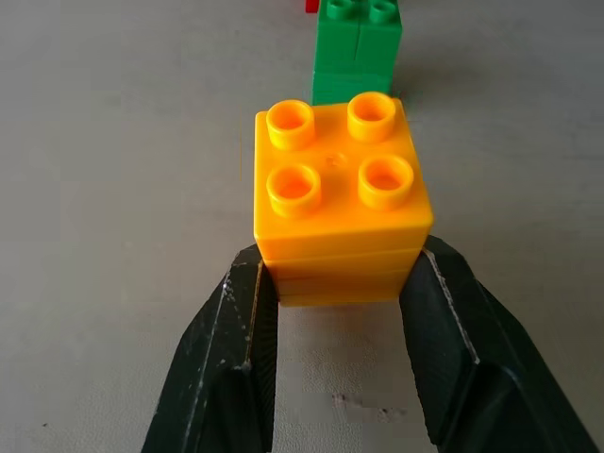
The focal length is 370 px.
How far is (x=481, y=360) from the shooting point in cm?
5.8

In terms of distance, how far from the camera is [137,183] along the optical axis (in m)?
0.14

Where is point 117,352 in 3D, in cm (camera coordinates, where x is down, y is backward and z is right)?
(3.7, -10.8, -5.4)

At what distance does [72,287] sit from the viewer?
4.69 inches

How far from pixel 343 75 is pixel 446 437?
0.13 meters

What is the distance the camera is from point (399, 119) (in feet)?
0.27

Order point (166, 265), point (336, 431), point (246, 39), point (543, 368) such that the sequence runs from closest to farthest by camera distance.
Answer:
point (543, 368)
point (336, 431)
point (166, 265)
point (246, 39)

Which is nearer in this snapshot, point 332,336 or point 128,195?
point 332,336

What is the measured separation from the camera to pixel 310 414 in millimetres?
96

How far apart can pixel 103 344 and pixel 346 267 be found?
0.08m

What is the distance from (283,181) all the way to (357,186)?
0.01m

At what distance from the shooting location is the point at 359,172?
0.07 metres

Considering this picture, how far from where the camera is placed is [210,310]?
0.230ft

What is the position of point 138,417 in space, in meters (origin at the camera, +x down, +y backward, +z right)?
(0.052, -0.100, -0.045)

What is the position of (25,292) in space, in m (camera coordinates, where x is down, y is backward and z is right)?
(0.021, -0.118, -0.090)

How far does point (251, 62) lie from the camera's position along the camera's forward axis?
18.7cm

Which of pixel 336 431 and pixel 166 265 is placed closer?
pixel 336 431

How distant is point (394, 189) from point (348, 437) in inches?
2.55

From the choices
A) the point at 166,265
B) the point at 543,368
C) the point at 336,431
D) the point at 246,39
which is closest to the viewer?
the point at 543,368

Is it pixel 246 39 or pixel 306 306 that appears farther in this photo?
pixel 246 39

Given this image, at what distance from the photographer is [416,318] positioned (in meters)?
0.08

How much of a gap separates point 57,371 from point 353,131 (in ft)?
0.35
